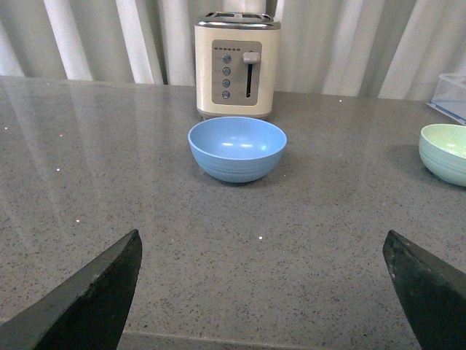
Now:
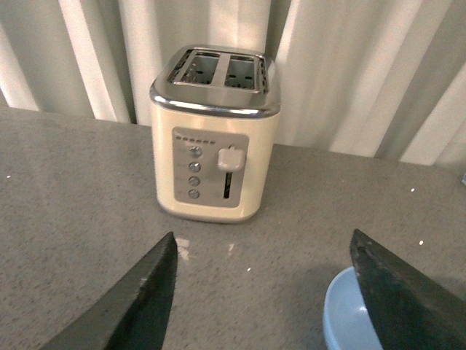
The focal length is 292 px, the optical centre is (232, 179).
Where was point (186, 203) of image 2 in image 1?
[220, 103]
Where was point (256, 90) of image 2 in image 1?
[265, 19]
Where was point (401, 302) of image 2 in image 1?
on the gripper
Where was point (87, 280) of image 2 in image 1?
[157, 146]
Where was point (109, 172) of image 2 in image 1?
[153, 105]
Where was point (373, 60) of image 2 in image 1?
[348, 8]
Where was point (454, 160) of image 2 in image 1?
[420, 89]
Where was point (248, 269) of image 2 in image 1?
hidden
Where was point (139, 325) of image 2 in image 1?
on the gripper
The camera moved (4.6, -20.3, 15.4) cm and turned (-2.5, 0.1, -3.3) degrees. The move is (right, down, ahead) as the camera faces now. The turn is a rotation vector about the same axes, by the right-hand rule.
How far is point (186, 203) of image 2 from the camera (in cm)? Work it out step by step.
Same point in image 1: (220, 103)
Lens distortion: small
Corrected for the turn = (220, 103) rotated by (2.5, -0.1, 3.3) degrees = (224, 89)
Shift in y = 89 - 203 = -114 px
Pixels from centre = 89 - 179 = -90 px
Depth = (focal length × move down - pixels from centre × move ahead) / shift = (292 × (-20.3) - (-90) × 15.4) / (-114) = (-5927.6 - (-1386)) / (-114) = -4541.6 / (-114) = 39.8 cm
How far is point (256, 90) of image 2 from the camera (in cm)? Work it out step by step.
Same point in image 1: (265, 19)
Lens distortion: small
Corrected for the turn = (265, 19) rotated by (2.5, -0.1, 3.3) degrees = (275, 4)
Shift in y = 4 - 90 = -86 px
Pixels from centre = 4 - 179 = -175 px
Depth = (focal length × move down - pixels from centre × move ahead) / shift = (292 × (-20.3) - (-175) × 15.4) / (-86) = (-5927.6 - (-2695)) / (-86) = -3232.6 / (-86) = 37.6 cm
